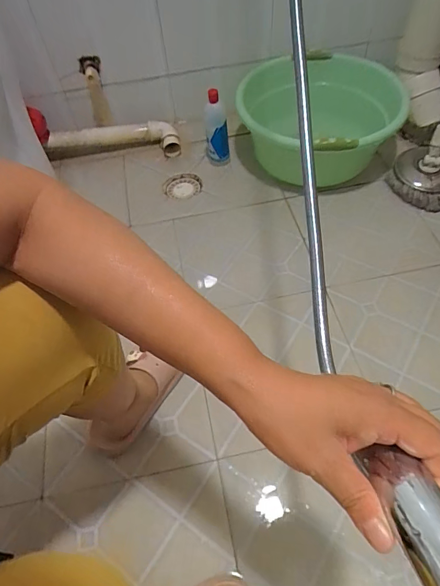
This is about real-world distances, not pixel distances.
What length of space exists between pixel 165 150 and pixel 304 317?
0.631 m

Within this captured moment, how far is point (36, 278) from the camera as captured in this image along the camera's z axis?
11.46 inches

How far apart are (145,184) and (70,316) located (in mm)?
845

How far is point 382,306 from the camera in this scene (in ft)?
2.641

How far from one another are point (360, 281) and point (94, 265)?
2.270ft

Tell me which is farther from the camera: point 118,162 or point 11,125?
point 118,162

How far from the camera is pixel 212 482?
0.647m

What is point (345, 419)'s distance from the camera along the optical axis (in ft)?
0.738

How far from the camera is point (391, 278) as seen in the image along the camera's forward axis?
843 mm

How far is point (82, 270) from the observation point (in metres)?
0.278

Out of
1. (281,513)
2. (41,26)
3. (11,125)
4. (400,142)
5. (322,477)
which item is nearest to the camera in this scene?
(322,477)

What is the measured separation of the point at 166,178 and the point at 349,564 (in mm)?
921

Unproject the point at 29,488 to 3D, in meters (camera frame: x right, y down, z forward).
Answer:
(-0.321, 0.329, 0.657)

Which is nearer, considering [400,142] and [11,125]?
[11,125]

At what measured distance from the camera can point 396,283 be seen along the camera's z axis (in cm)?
83.6

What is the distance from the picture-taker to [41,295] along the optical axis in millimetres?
305

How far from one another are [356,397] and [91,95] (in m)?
1.083

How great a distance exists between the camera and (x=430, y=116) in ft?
3.584

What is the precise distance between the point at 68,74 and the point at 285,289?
79.5 centimetres

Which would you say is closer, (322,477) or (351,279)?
(322,477)

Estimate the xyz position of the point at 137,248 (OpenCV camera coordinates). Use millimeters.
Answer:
(-60, -32, 285)

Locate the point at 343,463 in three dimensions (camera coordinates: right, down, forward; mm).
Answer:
(70, 96, 222)

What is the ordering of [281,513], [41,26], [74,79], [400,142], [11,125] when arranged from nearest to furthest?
[281,513] < [11,125] < [41,26] < [74,79] < [400,142]
